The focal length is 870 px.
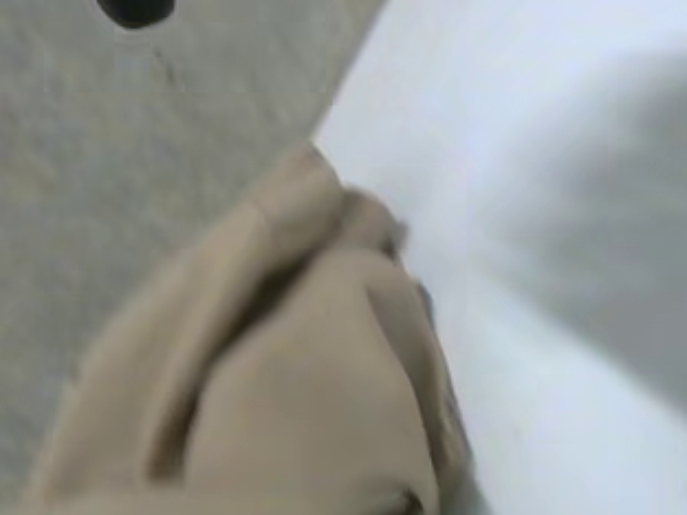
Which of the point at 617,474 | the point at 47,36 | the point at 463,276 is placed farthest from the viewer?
the point at 47,36

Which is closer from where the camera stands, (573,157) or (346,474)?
(346,474)

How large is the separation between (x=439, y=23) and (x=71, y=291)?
29.9cm

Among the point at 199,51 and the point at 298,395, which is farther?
the point at 199,51

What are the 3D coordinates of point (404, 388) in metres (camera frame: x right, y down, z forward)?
(0.017, 0.035, 0.235)

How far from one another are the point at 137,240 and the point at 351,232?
0.297m

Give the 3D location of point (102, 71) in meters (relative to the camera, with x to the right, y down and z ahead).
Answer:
(-0.147, -0.116, 0.553)

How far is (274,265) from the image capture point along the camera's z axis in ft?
0.977

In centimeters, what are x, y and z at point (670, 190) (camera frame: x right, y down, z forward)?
(8.2, -1.7, 20.8)

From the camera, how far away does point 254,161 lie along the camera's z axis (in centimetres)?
58.8

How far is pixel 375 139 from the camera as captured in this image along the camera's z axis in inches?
17.85

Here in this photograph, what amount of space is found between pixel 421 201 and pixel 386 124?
105 mm

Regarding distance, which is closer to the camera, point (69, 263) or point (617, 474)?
point (617, 474)

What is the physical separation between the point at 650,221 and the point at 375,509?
9.7cm

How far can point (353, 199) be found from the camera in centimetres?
32.9

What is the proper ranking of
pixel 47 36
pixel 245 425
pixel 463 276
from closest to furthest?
1. pixel 245 425
2. pixel 463 276
3. pixel 47 36

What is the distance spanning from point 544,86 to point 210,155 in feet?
1.065

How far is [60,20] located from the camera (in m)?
0.539

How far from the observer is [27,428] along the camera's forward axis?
0.602m

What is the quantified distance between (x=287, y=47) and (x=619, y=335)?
0.414 m

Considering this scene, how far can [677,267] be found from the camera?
19.5 centimetres

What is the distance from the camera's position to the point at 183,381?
270mm

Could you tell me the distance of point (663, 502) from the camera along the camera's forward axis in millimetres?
171
